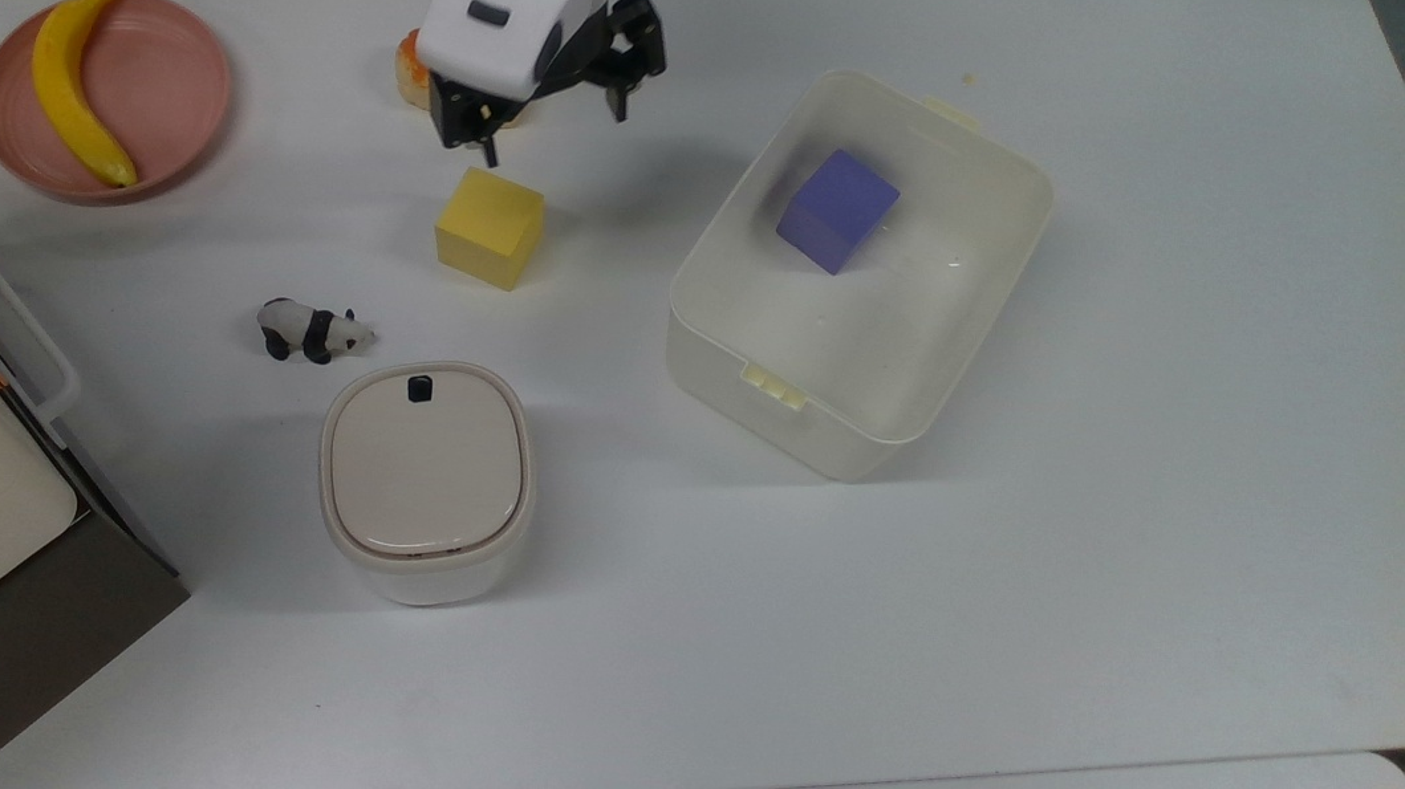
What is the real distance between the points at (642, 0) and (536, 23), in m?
0.145
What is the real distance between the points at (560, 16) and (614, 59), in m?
0.173
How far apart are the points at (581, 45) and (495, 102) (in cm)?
9.0
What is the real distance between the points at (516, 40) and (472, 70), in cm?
2.7
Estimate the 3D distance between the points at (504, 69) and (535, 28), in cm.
2.5
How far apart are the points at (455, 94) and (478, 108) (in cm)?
5.9
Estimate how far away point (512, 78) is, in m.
0.583
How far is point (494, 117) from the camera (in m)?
0.726
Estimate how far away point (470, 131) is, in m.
0.742
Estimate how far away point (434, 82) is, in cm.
70.7
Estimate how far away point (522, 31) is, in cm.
58.3
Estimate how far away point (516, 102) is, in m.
0.715
